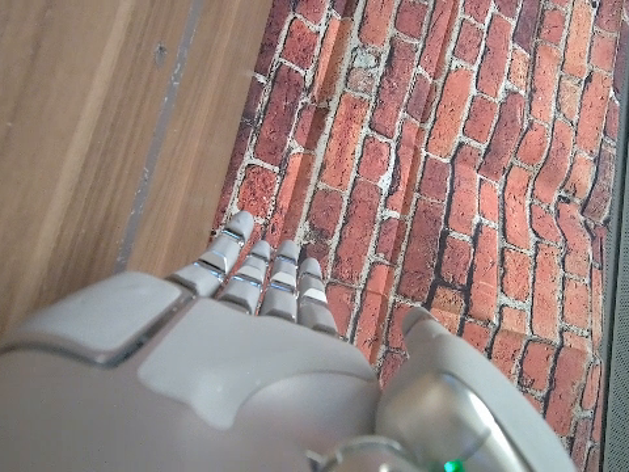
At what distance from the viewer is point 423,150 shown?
2.006ft

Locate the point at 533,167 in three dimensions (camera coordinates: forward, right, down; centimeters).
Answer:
(64.3, 48.7, -14.0)

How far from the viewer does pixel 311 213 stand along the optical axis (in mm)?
549

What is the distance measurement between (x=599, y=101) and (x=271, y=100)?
75.7 cm

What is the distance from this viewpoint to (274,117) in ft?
1.805

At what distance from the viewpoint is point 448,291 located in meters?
0.557

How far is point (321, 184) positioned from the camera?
55.6 centimetres

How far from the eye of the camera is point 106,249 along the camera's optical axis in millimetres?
206

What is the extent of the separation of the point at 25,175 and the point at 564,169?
87.0cm

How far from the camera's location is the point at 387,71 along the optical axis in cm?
59.7

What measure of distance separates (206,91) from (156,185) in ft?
0.420

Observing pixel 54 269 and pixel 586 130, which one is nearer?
pixel 54 269

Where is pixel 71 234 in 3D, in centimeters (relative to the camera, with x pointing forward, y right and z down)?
(16.7, -13.7, -0.1)

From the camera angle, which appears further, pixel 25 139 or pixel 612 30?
pixel 612 30

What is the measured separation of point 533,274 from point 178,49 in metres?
0.689

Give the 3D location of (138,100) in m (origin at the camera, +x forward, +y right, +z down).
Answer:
(0.204, -0.120, -0.085)

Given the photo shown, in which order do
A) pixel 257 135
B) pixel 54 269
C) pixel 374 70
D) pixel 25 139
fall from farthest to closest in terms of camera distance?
pixel 374 70, pixel 257 135, pixel 54 269, pixel 25 139

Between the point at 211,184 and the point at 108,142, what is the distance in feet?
0.817

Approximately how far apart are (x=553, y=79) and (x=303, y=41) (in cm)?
57.2

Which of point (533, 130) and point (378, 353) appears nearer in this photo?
point (378, 353)

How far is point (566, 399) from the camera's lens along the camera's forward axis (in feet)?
1.822

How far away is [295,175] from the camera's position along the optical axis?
550 millimetres

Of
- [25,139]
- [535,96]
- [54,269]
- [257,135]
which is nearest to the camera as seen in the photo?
[25,139]
